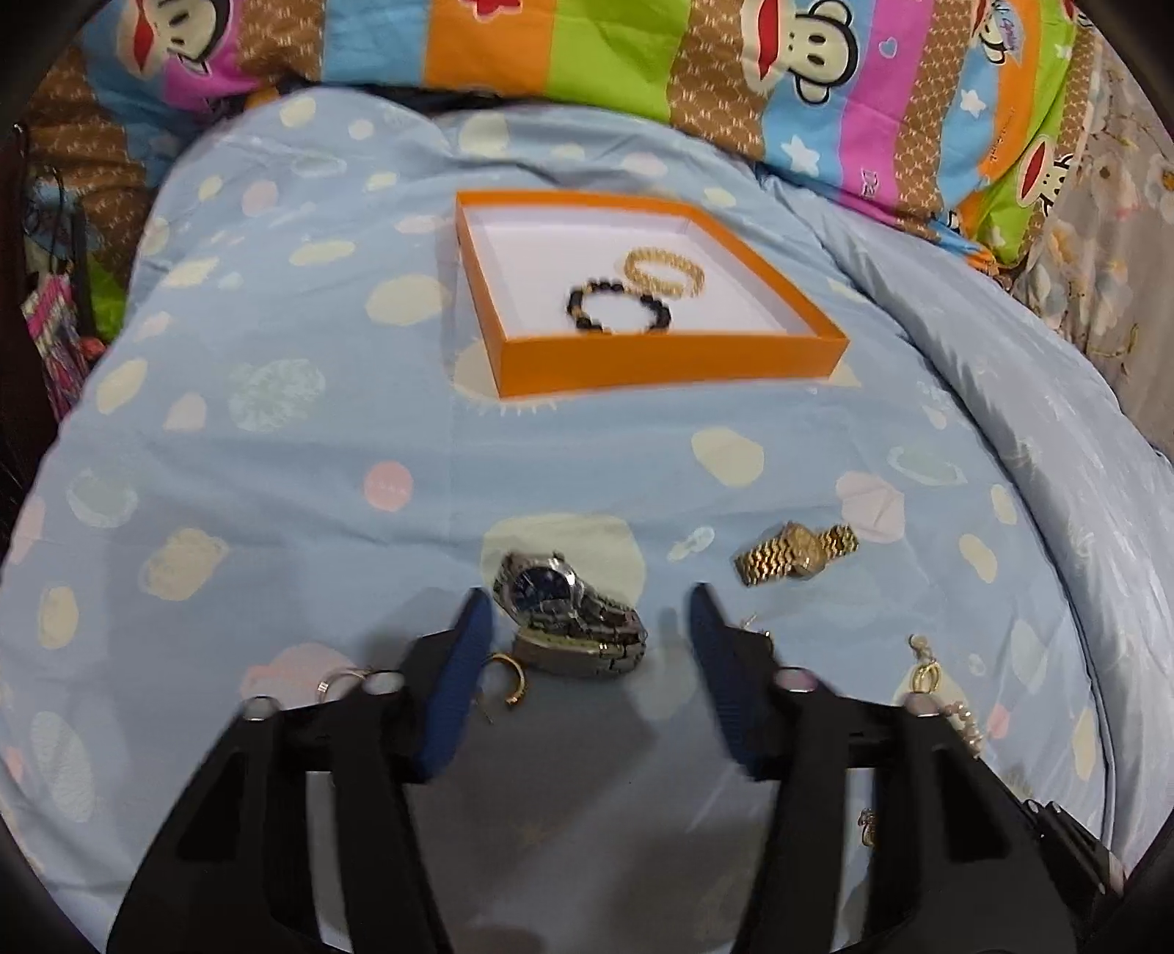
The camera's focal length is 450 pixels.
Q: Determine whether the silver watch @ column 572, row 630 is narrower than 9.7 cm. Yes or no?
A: Yes.
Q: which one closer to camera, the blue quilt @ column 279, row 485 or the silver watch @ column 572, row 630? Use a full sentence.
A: For the blue quilt @ column 279, row 485 versus the silver watch @ column 572, row 630, closer to the camera is the silver watch.
